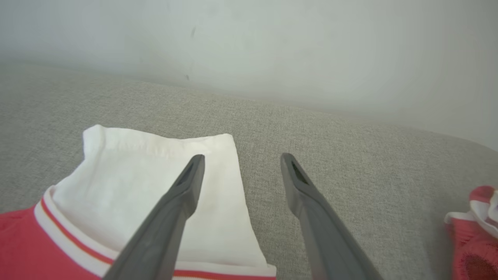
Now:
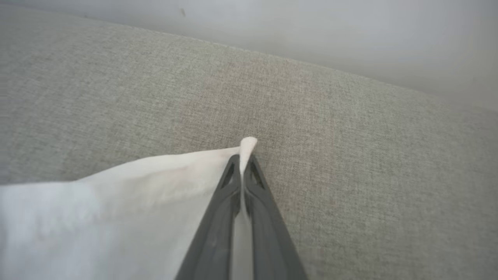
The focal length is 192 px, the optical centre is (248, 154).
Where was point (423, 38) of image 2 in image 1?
[344, 94]
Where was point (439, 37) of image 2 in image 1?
[355, 92]
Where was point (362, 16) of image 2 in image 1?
[301, 83]
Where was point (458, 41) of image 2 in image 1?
[368, 94]
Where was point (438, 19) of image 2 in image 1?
[349, 82]
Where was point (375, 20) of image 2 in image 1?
[310, 85]
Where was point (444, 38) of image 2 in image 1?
[358, 93]
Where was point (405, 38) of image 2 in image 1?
[333, 94]
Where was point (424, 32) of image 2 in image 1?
[343, 90]
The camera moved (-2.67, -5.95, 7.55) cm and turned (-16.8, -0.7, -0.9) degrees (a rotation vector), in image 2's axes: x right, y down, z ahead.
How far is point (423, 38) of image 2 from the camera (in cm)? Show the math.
Same point in image 1: (344, 94)
Lens distortion: too large to triangulate
Estimated depth ≈ 20.8 cm
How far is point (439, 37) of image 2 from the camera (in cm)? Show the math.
Same point in image 1: (355, 92)
Lens distortion: too large to triangulate
Estimated depth ≈ 20.2 cm
